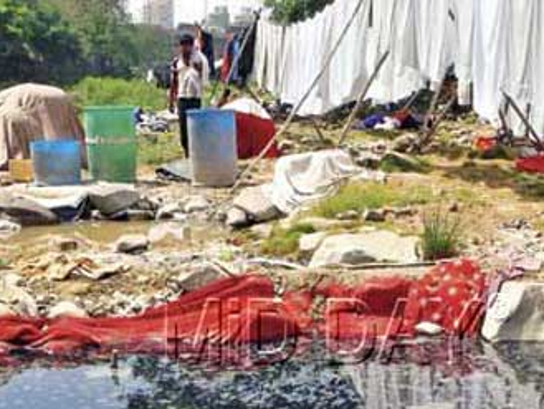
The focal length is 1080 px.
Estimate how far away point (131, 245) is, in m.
7.023
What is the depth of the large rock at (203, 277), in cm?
591.0
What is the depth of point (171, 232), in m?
7.375
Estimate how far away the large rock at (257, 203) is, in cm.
803.9
